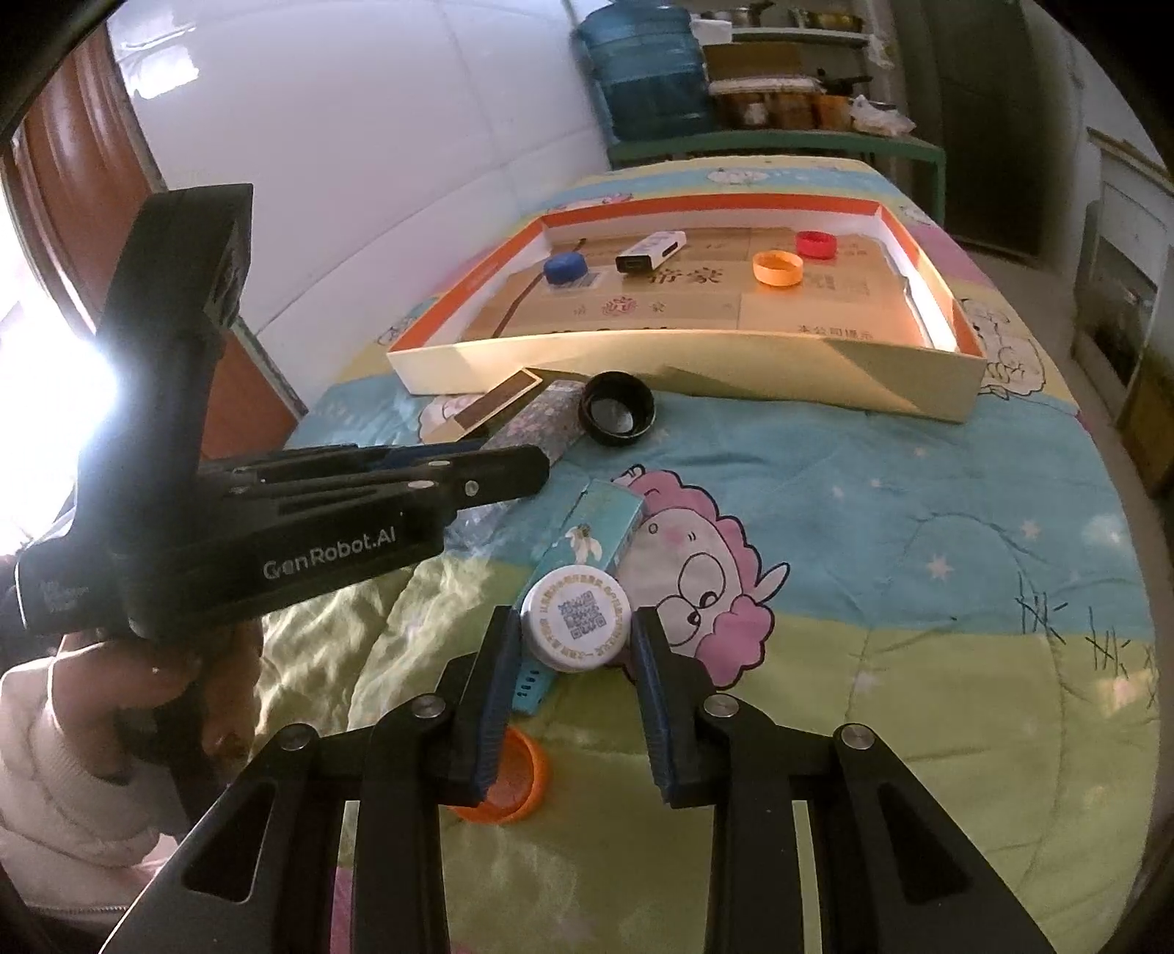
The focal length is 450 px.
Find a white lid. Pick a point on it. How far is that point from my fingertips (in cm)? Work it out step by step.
Where the fingertips would meet: pixel (582, 627), depth ≈ 12.9 cm
White lid: pixel (577, 614), depth ≈ 11.7 cm
Ahead = object depth - fingertip depth = 11.7 - 12.9 = -1.2 cm
Right of the fingertips ≈ -0.1 cm
Down from the fingertips ≈ -0.7 cm
Total distance = sqrt(ahead^2 + right^2 + down^2) = sqrt((-1.2)^2 + (-0.1)^2 + (-0.7)^2) = 1.4 cm
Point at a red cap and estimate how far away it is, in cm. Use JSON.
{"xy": [808, 243], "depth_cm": 23.5}
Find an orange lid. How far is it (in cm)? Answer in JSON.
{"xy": [523, 770], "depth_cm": 10.8}
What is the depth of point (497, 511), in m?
0.176
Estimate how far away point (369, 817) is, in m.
0.049
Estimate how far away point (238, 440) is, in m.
0.257
